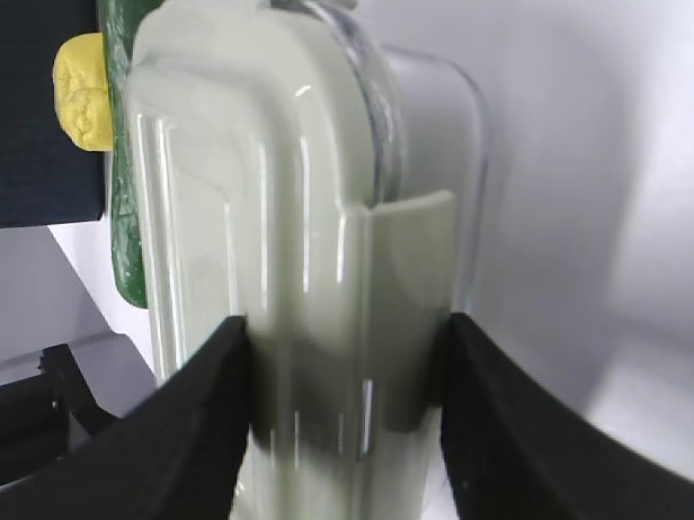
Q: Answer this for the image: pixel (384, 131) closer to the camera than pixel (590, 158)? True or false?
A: True.
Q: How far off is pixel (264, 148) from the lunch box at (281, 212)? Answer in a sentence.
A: It comes to 1 centimeter.
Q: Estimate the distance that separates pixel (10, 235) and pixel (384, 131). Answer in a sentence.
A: That's roughly 93 centimeters.
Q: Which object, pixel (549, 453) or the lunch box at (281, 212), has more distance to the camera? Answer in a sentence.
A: The lunch box at (281, 212) is deeper.
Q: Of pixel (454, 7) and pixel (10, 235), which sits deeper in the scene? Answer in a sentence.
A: Pixel (10, 235) is deeper.
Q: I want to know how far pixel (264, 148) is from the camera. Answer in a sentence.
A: It's roughly 9 centimeters from the lens.
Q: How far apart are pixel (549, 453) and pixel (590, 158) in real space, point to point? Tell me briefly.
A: 7 centimeters
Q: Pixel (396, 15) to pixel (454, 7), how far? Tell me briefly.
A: Estimated: 2 centimeters.
